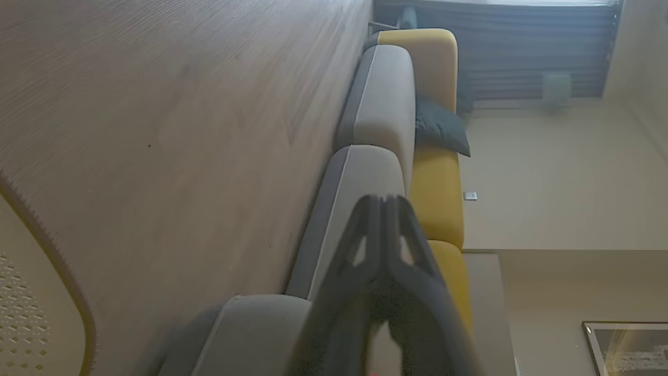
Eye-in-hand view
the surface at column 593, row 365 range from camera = 2.458 m.
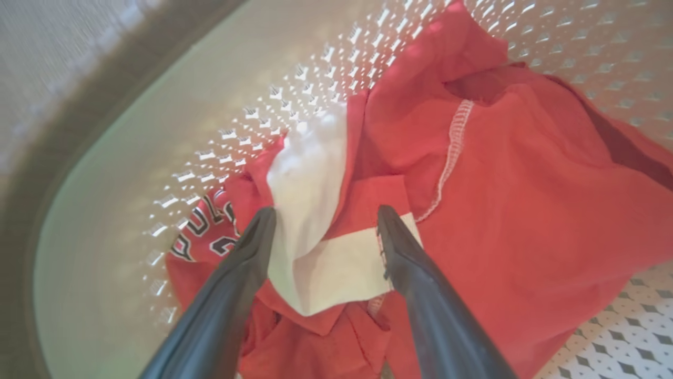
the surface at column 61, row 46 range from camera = 0.202 m.
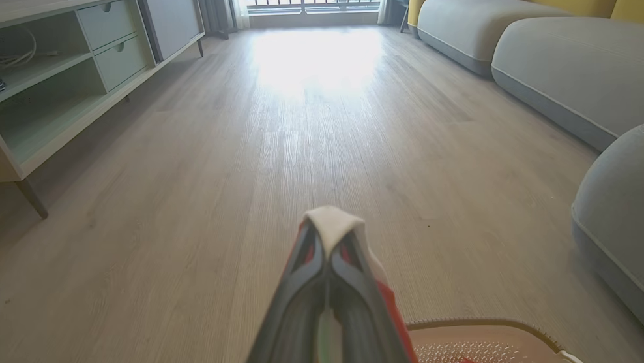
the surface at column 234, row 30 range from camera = 3.281 m.
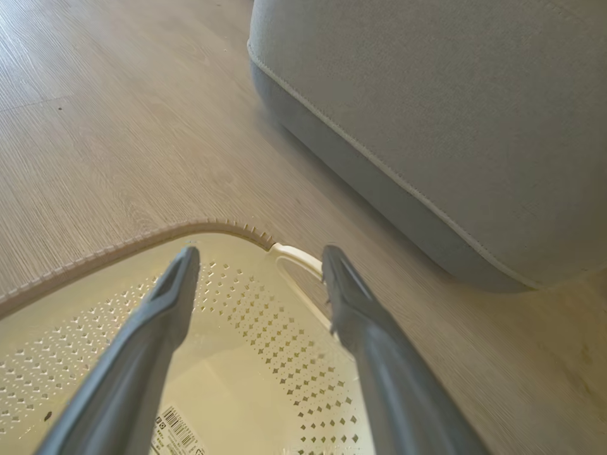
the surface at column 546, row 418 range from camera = 0.448 m.
